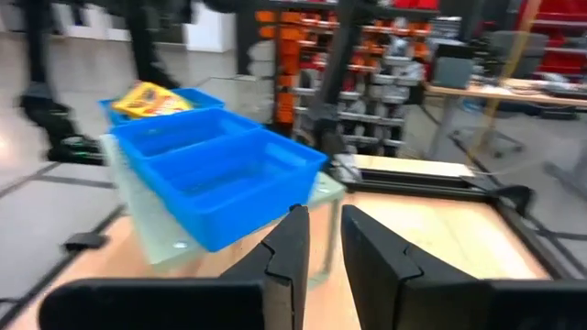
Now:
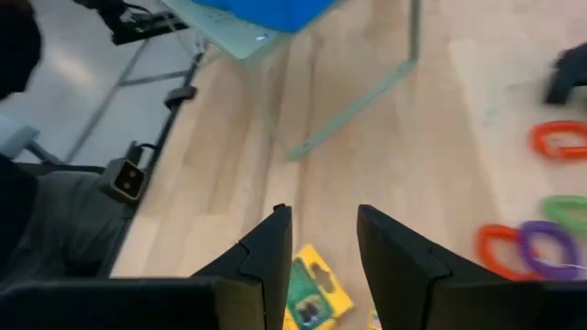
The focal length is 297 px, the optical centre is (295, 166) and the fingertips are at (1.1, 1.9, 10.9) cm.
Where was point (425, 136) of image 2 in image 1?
out of view
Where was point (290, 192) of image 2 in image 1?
out of view
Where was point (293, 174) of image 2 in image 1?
out of view
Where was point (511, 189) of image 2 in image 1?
out of view
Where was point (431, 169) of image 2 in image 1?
out of view
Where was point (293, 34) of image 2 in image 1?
[211, 252]
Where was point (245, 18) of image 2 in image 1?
[173, 214]
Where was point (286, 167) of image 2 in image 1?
out of view
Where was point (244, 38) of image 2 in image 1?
[162, 243]
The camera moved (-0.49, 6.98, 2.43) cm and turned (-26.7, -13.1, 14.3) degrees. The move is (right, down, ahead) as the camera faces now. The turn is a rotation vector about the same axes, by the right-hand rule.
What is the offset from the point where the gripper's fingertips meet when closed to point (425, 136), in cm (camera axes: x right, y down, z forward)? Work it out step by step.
In image 1: out of view, so can't triangulate
Depth by eye ~ 33.4 cm
Right of the camera = (x - centre x) * depth / focal length = (425 - 295) * 33.4 / 297 = 14.6 cm
Down from the camera = (y - centre y) * depth / focal length = (136 - 166) * 33.4 / 297 = -3.4 cm
Offset = (right, down, depth) - fingertips = (14.6, -3.4, 33.4) - (1.1, 1.9, 10.9) = (13.5, -5.3, 22.5) cm
Is that point where the fingertips would close? no
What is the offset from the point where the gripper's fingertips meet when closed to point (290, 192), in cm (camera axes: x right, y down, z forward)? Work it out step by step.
In image 1: out of view, so can't triangulate
Depth by eye ~ 34.3 cm
Right of the camera = (x - centre x) * depth / focal length = (290 - 295) * 34.3 / 297 = -0.6 cm
Down from the camera = (y - centre y) * depth / focal length = (192 - 166) * 34.3 / 297 = 3.0 cm
Offset = (right, down, depth) - fingertips = (-0.6, 3.0, 34.3) - (1.1, 1.9, 10.9) = (-1.7, 1.1, 23.4) cm
Is that point where the fingertips would close? no
